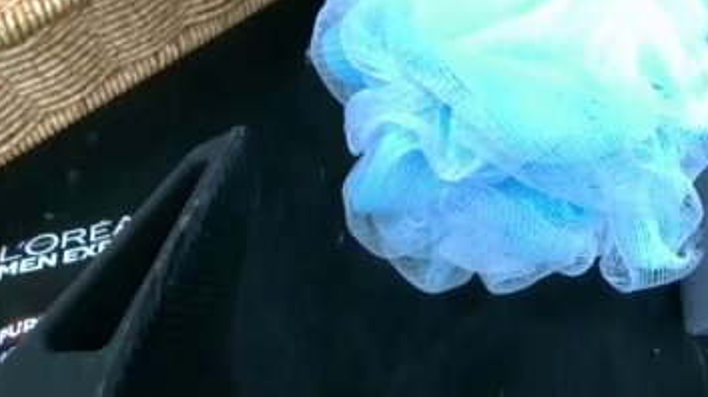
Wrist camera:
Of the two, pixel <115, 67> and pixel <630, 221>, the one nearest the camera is pixel <630, 221>.
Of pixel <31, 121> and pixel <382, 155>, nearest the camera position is pixel <382, 155>.
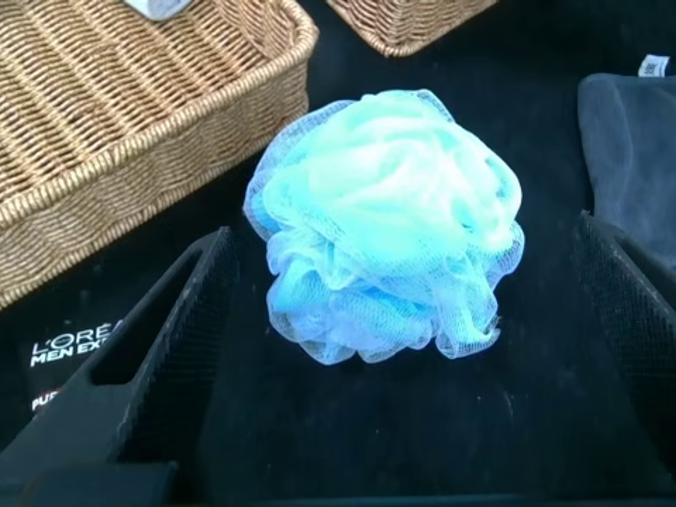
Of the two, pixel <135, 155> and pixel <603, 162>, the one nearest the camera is pixel <135, 155>.
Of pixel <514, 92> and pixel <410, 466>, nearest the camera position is pixel <410, 466>.
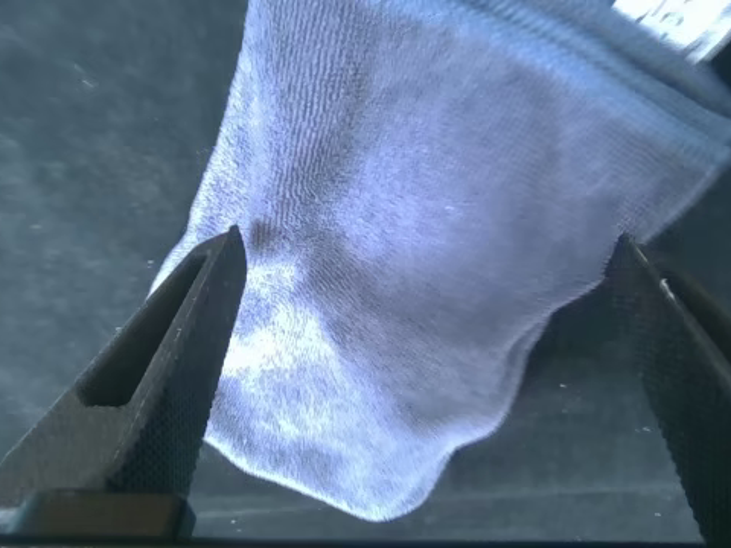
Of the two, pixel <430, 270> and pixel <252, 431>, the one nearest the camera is pixel <430, 270>.
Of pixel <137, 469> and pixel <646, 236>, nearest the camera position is pixel <137, 469>.
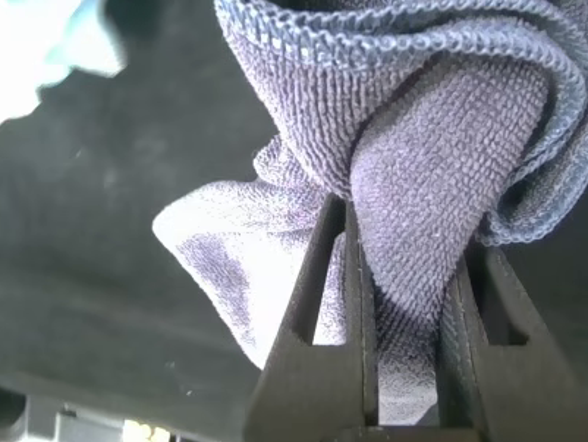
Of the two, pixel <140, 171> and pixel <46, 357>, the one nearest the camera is pixel <140, 171>.
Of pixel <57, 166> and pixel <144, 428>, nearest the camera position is pixel <57, 166>.
